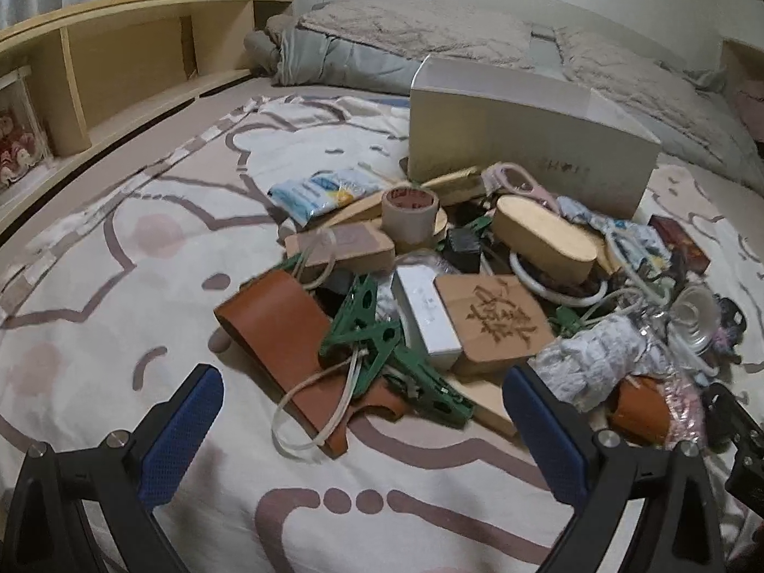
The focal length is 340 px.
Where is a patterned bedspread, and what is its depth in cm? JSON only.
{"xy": [97, 325], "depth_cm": 17.4}
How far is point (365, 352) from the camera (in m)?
0.162
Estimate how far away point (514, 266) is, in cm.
21.8
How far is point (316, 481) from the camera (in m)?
0.126
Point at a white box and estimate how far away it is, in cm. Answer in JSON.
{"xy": [579, 143], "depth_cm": 28.2}
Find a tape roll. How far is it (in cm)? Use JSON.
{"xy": [410, 209], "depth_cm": 24.1}
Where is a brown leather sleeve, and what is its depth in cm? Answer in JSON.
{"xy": [273, 317], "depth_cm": 17.0}
